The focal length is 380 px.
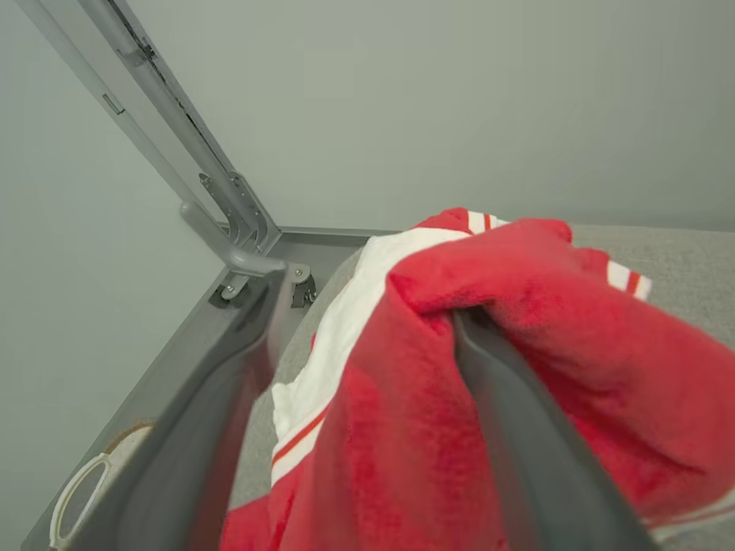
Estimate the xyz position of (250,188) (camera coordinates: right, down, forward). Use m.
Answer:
(-0.247, -0.185, 0.779)

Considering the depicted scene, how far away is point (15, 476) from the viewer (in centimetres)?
51.7

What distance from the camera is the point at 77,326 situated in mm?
561

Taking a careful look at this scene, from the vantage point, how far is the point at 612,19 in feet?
1.18

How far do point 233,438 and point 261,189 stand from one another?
773mm

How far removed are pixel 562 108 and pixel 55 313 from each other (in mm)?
749

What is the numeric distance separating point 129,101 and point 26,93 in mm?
137

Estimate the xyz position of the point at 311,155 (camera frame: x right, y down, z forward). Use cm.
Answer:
(-9.9, -21.2, 65.3)

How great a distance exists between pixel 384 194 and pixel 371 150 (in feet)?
0.29

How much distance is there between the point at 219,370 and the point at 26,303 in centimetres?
62.7

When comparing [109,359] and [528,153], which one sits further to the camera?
[109,359]

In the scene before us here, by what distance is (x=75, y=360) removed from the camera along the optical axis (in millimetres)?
565

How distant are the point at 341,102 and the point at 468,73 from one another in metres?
0.19

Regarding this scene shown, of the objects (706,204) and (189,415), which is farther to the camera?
(706,204)

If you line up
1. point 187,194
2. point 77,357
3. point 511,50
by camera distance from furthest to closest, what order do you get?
1. point 187,194
2. point 77,357
3. point 511,50

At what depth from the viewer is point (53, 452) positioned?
556 mm

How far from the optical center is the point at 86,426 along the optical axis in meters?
0.59

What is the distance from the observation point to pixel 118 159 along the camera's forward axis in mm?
569

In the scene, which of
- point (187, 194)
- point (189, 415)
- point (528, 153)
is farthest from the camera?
point (187, 194)

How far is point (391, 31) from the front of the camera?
1.458 feet

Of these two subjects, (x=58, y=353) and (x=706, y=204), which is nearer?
(x=706, y=204)

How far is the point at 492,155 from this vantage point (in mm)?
523

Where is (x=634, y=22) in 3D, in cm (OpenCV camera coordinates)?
(26.0, -24.6, 35.3)
